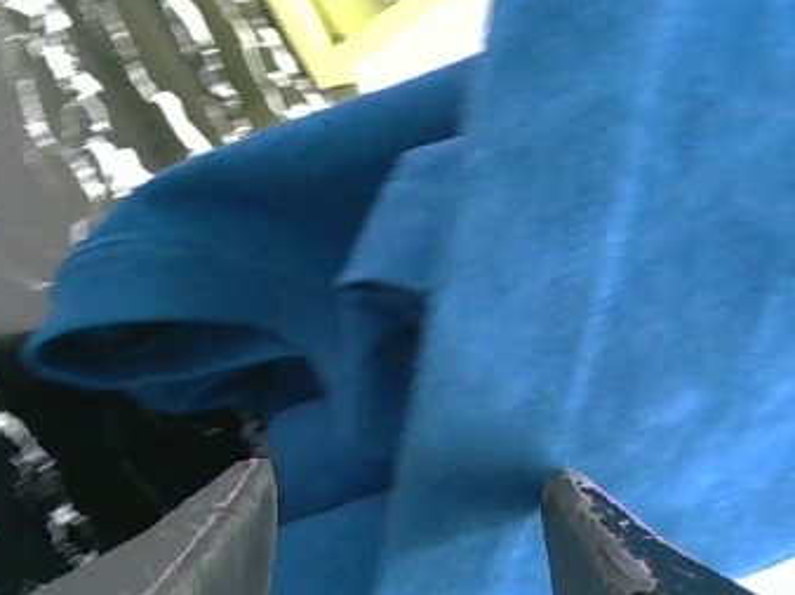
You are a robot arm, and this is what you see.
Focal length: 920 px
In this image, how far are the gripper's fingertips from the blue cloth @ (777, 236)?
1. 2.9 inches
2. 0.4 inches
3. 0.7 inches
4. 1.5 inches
1. 2.9 inches
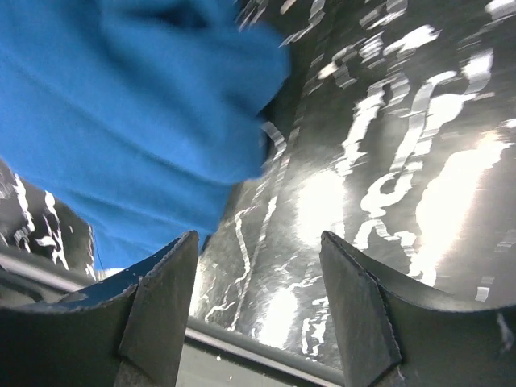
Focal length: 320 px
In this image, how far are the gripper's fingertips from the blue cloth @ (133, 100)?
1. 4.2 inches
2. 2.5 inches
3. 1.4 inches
1. 4.2 inches
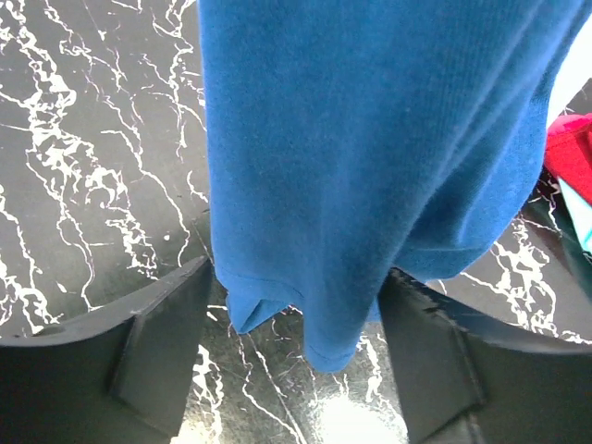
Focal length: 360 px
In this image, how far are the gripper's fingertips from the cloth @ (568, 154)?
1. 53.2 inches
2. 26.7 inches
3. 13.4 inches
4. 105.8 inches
3. 13.4 inches
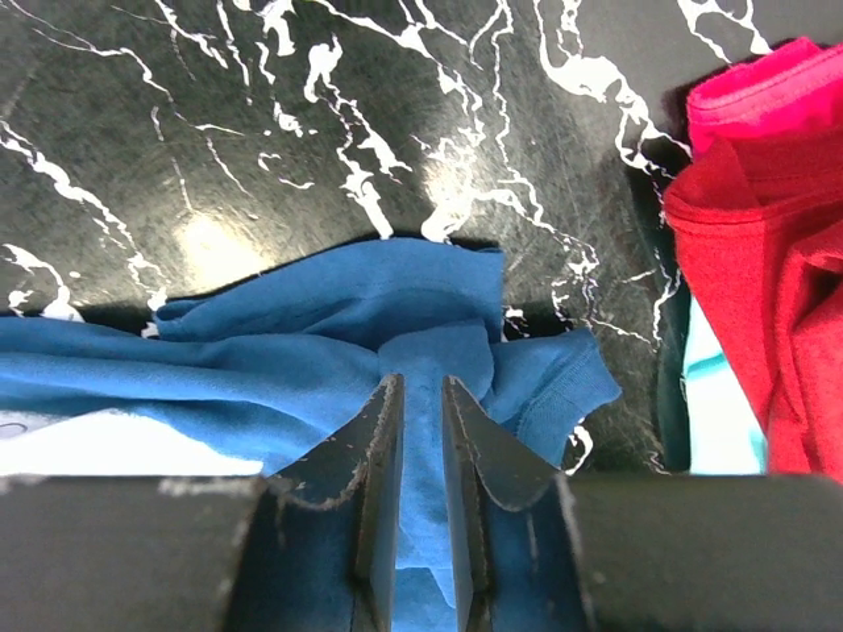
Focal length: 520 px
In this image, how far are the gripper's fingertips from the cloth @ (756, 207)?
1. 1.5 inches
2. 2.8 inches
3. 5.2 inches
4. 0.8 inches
3. 5.2 inches
